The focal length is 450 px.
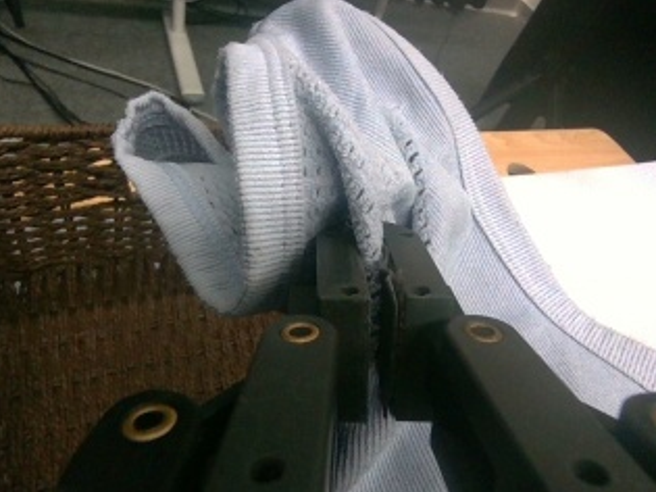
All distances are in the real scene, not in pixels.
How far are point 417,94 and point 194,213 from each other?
0.076 metres

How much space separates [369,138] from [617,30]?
149.4cm

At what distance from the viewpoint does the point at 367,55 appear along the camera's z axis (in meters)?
0.134

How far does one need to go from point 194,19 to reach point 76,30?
16.62 inches

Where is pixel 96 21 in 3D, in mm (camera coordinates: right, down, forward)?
(-783, -758, 1513)

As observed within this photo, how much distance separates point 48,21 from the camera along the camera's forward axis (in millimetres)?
1440

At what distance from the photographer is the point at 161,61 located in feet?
4.862

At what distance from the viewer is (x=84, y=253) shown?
0.297 m

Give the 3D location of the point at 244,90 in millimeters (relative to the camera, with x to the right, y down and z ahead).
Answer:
(-18, -33, 97)

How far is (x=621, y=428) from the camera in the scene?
0.059 m

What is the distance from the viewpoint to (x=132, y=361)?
0.279m

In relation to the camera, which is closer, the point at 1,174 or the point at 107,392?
the point at 1,174

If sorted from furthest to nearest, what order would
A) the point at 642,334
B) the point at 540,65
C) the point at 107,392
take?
the point at 540,65 → the point at 642,334 → the point at 107,392

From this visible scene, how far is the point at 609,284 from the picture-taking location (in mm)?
466

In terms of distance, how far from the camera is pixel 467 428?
63 mm

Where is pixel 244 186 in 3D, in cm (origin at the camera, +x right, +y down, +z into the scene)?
(-1.7, -1.2, 9.4)

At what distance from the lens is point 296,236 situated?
0.100 meters

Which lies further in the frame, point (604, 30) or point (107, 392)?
point (604, 30)

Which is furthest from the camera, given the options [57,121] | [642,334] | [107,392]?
[57,121]

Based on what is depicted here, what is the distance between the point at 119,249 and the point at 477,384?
0.295m

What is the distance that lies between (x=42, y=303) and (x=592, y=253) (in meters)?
0.511

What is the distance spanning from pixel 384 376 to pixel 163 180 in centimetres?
7.4

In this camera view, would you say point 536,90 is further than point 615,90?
Yes
